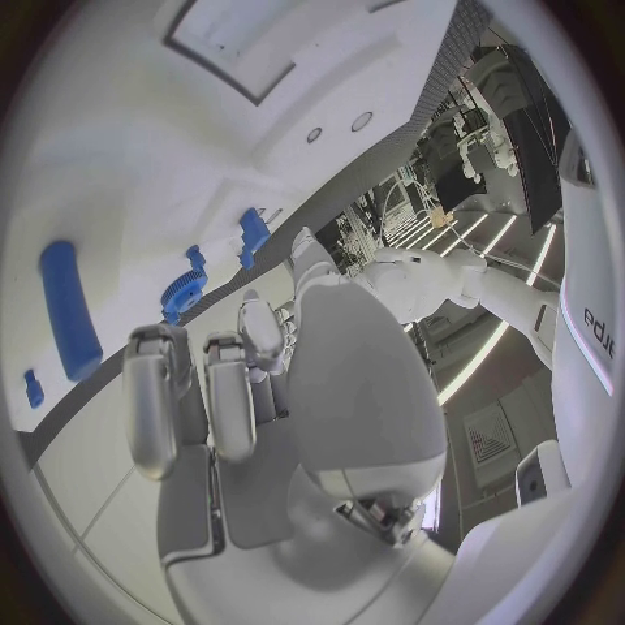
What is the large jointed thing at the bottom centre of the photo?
A robot hand
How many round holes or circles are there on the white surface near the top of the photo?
There are two round circles.
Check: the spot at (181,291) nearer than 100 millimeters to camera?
nope
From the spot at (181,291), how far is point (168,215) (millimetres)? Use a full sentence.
The spot at (181,291) and point (168,215) are 99 millimeters apart.
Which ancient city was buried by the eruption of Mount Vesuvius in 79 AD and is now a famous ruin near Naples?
Pompeii
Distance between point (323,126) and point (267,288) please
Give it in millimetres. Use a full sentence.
The actual distance between point (323,126) and point (267,288) is close to 1175 millimeters.
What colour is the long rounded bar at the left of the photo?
Blue
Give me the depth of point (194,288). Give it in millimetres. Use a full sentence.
From the viewpoint of this photo, point (194,288) is 180 millimeters away.
